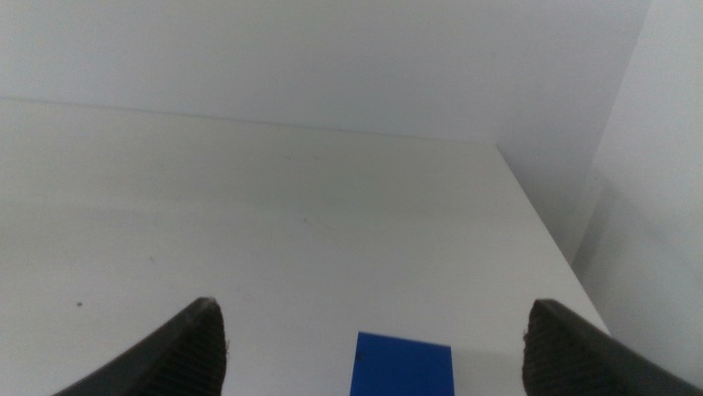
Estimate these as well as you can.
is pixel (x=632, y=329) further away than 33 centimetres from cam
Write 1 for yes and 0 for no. 1
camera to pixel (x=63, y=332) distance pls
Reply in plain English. The camera sees pixel (x=63, y=332) at a depth of 30.9 centimetres.
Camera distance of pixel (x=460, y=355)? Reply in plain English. Pixel (x=460, y=355) has a depth from the camera of 33.1 centimetres.
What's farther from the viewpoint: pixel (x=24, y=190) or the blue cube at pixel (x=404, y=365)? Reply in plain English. Between pixel (x=24, y=190) and the blue cube at pixel (x=404, y=365), the one lying at greater depth is pixel (x=24, y=190).
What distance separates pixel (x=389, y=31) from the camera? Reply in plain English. The distance from the camera to pixel (x=389, y=31) is 59.4 centimetres.
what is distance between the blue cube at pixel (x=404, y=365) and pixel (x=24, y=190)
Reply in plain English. distance from the blue cube at pixel (x=404, y=365) to pixel (x=24, y=190) is roughly 37.8 centimetres
